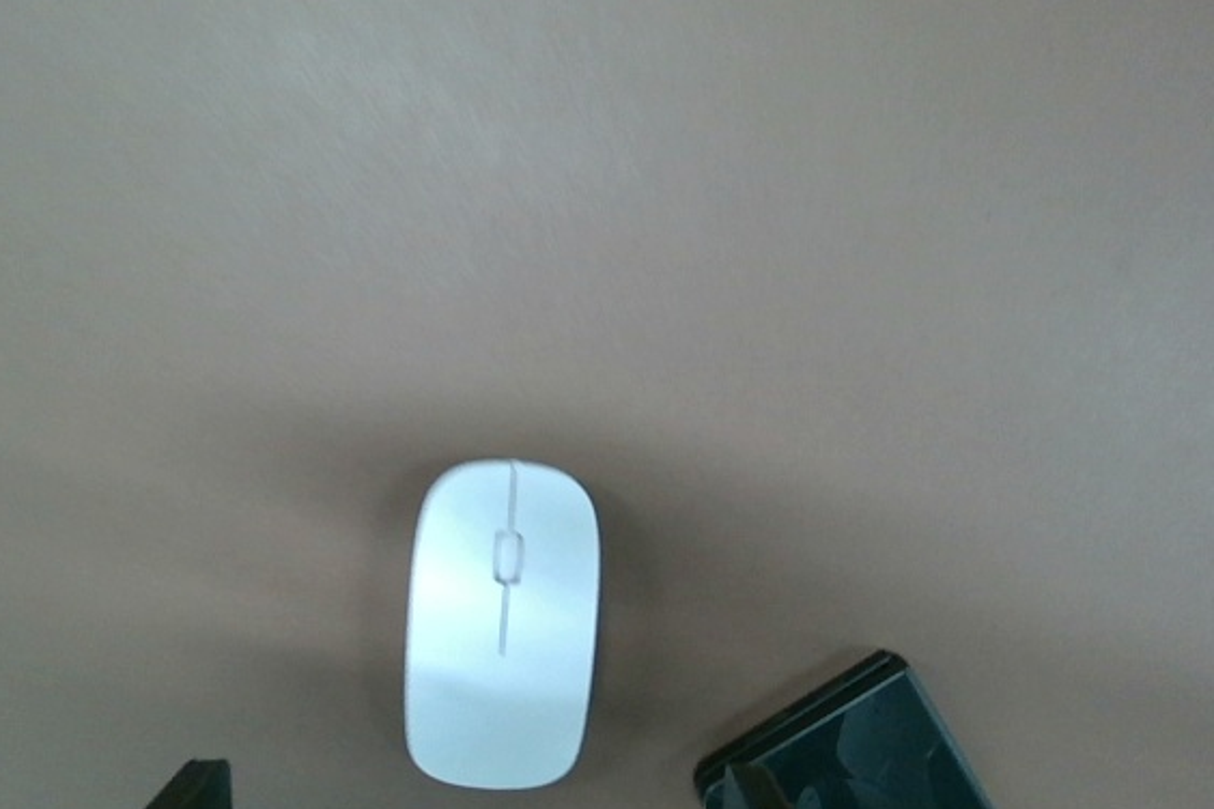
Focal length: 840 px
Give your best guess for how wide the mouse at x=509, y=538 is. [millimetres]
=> 60 mm
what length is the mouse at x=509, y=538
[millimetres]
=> 112 mm
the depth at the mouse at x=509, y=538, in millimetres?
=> 257 mm
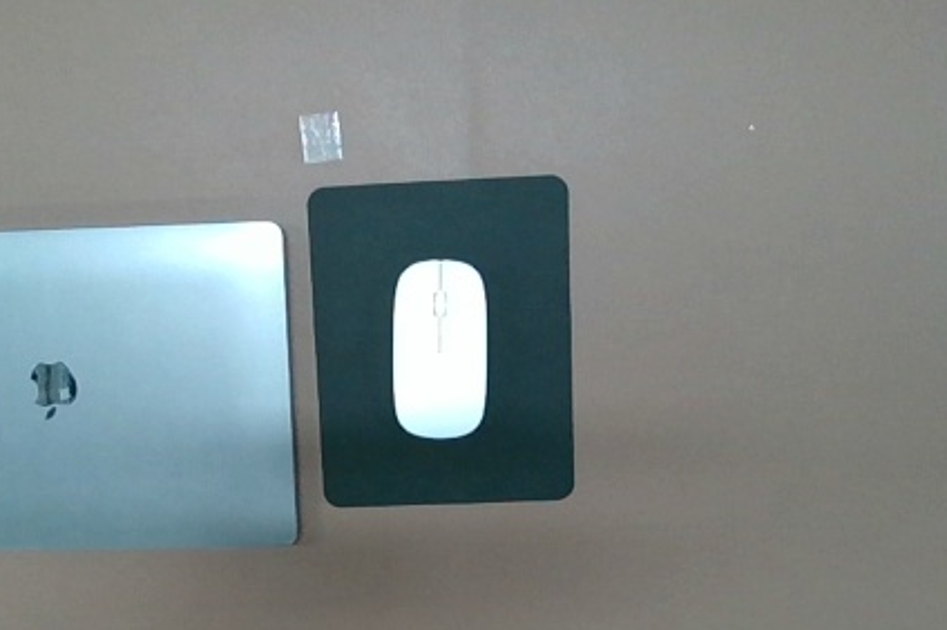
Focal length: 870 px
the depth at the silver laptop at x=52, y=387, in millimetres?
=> 563 mm
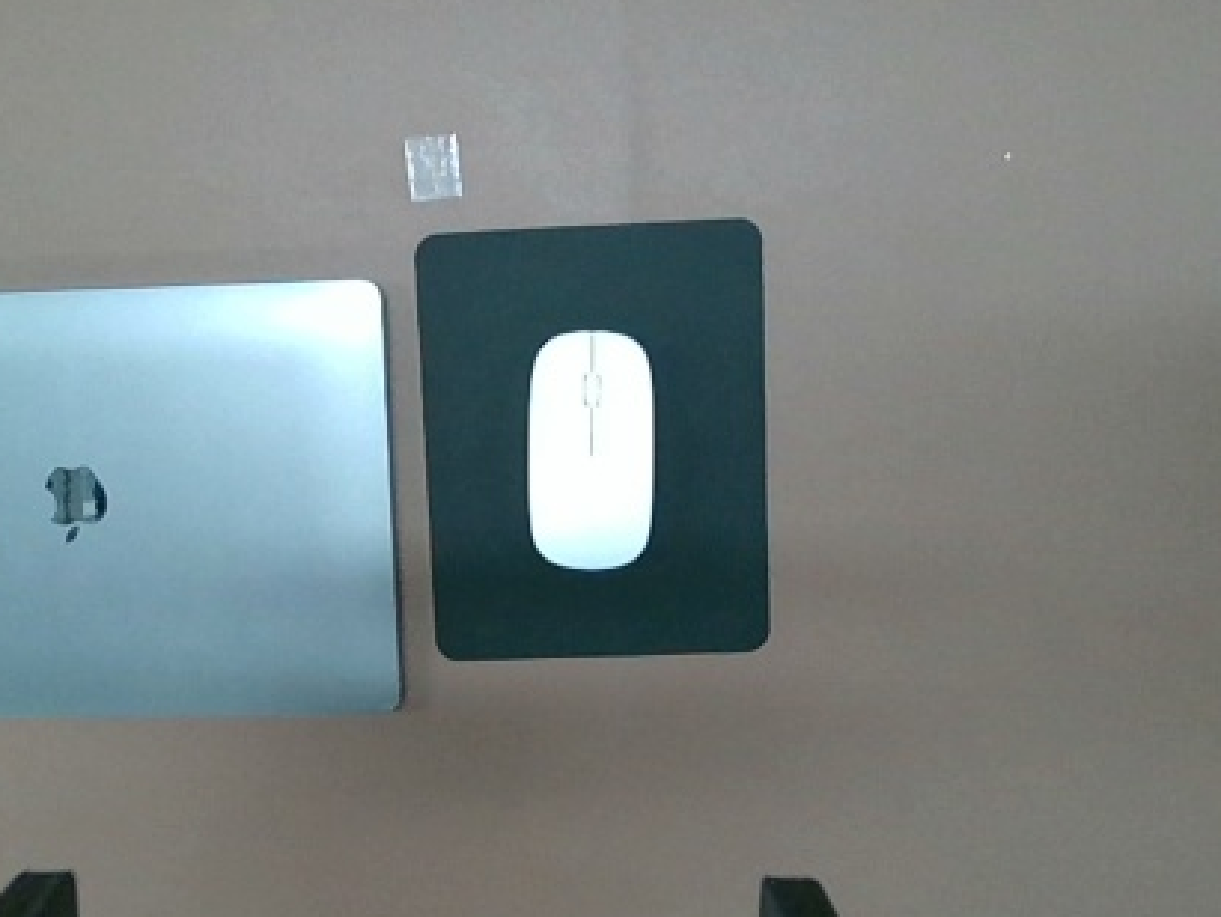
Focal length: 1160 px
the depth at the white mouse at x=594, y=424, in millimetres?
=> 552 mm
